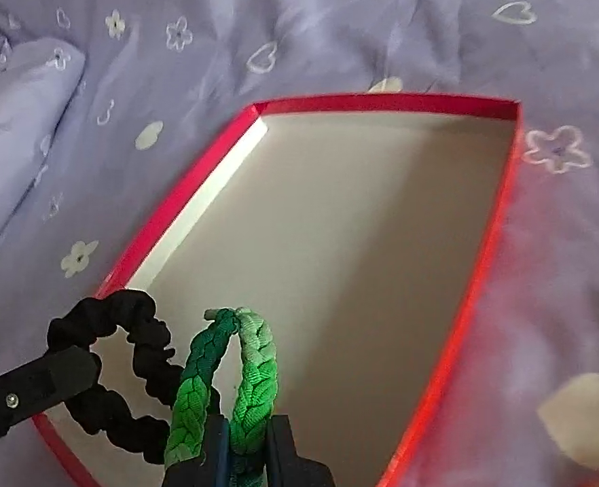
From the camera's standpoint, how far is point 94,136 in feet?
1.594

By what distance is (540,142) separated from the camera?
0.217m

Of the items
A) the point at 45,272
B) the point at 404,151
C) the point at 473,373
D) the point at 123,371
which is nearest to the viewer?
the point at 473,373

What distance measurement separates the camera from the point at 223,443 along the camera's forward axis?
0.331 ft

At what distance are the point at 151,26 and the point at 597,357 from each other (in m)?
0.558

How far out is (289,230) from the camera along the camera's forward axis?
9.94 inches

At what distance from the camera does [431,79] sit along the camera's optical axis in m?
0.293

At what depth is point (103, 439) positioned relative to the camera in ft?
0.640

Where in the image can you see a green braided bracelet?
(235, 377)

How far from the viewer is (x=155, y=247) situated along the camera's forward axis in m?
0.279

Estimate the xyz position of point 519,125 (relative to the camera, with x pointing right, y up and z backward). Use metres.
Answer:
(0.119, 0.068, -0.197)

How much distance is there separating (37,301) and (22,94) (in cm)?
36.7

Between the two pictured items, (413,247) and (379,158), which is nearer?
(413,247)

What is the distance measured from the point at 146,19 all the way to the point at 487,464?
1.873 feet

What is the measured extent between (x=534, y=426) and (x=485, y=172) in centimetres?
14.0

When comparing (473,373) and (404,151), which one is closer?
(473,373)

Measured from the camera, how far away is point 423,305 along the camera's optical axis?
18.3 centimetres

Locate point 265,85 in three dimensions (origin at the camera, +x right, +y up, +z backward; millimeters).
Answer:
(-28, 150, -374)
